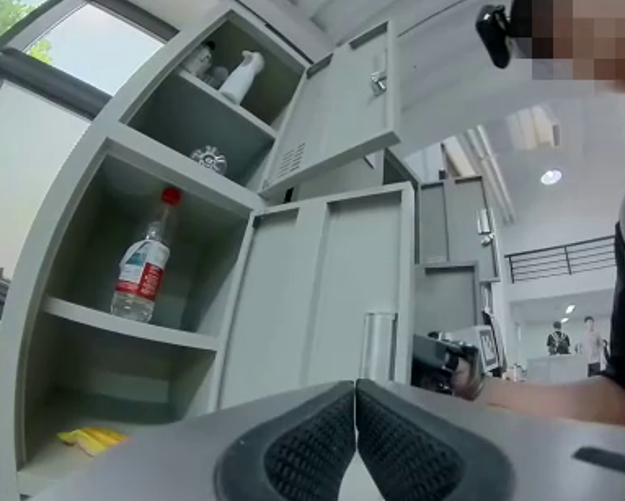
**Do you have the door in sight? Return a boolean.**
true

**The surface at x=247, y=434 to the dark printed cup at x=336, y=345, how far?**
not in view

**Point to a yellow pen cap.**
not found

